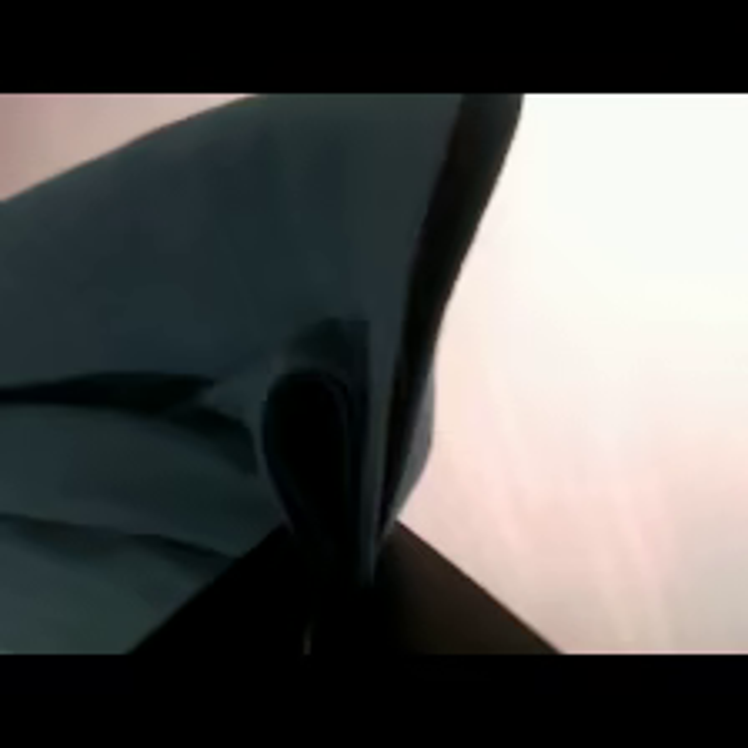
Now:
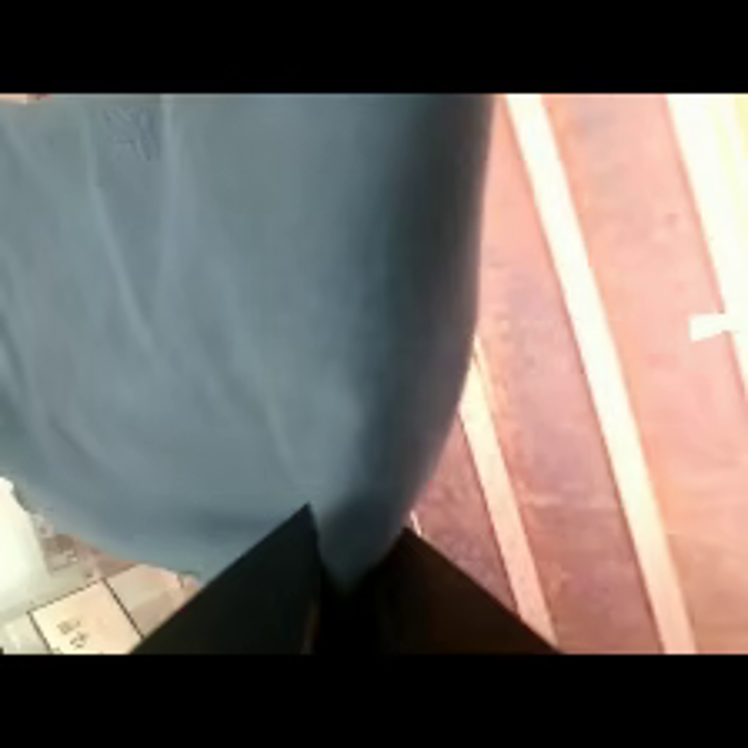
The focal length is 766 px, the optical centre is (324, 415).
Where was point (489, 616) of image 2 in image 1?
on the gripper
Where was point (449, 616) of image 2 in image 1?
on the gripper
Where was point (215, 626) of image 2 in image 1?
on the gripper
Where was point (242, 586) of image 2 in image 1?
on the gripper
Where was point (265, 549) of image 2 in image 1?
on the gripper
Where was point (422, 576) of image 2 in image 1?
on the gripper
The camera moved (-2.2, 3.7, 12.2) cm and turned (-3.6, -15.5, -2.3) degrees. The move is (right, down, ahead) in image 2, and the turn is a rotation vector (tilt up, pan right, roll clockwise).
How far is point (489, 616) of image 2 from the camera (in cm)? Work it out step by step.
Same point in image 1: it moves with the camera, so can't triangulate
Depth by eye ≈ 10.8 cm
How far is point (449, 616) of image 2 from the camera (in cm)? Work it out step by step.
Same point in image 1: it moves with the camera, so can't triangulate
Depth by eye ≈ 10.8 cm
